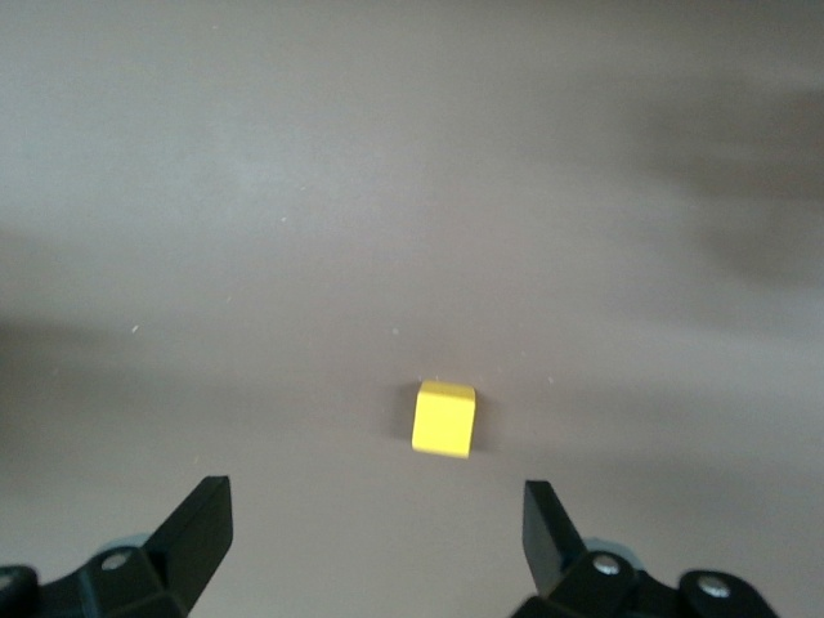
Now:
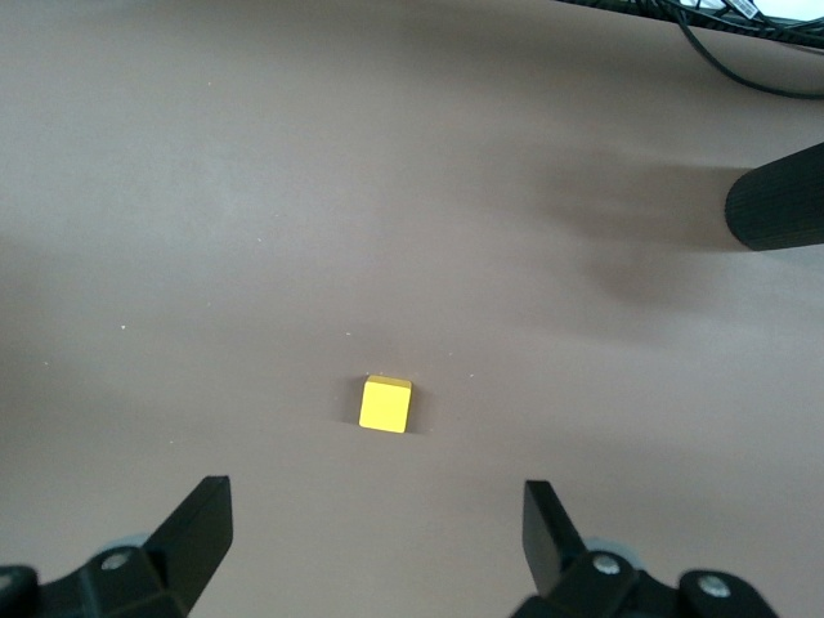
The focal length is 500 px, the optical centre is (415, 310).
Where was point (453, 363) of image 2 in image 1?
[527, 365]
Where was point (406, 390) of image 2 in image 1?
[469, 403]
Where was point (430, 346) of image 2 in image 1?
[497, 344]
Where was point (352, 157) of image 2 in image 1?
[392, 109]
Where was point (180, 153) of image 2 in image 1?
[186, 118]
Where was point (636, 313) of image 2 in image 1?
[771, 296]
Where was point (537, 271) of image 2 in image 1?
[635, 244]
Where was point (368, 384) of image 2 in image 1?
[422, 395]
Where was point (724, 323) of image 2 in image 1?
out of view
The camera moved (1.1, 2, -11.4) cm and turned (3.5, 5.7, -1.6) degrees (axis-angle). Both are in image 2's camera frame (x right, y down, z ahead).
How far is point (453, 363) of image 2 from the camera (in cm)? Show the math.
In image 1: (527, 365)
Lens distortion: small
Without the rotation = (527, 365) rotated by (-3.5, -5.7, 1.6) degrees = (474, 397)
Parallax in y = 397 - 363 = 34 px
Pixels from centre = 397 - 310 = 87 px
Depth = (focal length · move down - pixels from centre · move ahead) / parallax = (500 · 2 - 87 · (-11.4)) / 34 = (1000 - (-991.8)) / 34 = 1991.8 / 34 = 58.6 cm
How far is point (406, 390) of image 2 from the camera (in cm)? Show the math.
In image 1: (469, 403)
Lens distortion: small
Without the rotation = (469, 403) rotated by (-3.5, -5.7, 1.6) degrees = (416, 435)
Parallax in y = 435 - 390 = 45 px
Pixels from centre = 435 - 310 = 125 px
Depth = (focal length · move down - pixels from centre · move ahead) / parallax = (500 · 2 - 125 · (-11.4)) / 45 = (1000 - (-1425)) / 45 = 2425 / 45 = 53.9 cm
